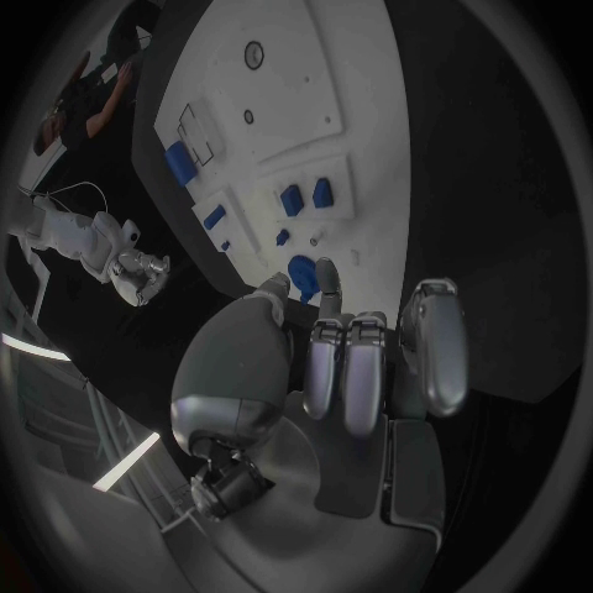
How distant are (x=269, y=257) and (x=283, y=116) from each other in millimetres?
177

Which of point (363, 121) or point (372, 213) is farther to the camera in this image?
point (372, 213)

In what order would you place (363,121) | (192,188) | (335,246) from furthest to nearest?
(192,188) → (335,246) → (363,121)

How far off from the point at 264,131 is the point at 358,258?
0.15m

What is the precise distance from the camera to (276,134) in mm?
124

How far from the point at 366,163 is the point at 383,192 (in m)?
0.02

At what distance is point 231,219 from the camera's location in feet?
0.77

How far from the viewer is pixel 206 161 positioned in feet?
0.56

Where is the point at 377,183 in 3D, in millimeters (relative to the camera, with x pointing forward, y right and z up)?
(119, 66, 76)

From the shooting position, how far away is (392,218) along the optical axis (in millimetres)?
131

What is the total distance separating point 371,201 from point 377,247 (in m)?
0.04

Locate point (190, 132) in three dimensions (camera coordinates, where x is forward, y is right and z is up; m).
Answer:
(0.151, -0.140, 0.172)

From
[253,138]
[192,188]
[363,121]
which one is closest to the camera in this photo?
[363,121]

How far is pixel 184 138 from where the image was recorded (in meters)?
0.17

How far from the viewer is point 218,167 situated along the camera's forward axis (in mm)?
198

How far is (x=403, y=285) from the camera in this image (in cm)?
18.1

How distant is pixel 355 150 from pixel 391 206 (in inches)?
1.94

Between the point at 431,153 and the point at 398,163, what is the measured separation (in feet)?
0.09

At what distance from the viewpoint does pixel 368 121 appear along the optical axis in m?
0.09

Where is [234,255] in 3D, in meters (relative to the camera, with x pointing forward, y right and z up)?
(0.328, -0.133, 0.070)

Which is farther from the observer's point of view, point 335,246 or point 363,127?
point 335,246

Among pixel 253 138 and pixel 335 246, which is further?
pixel 335 246

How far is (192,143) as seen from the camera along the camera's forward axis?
0.17m
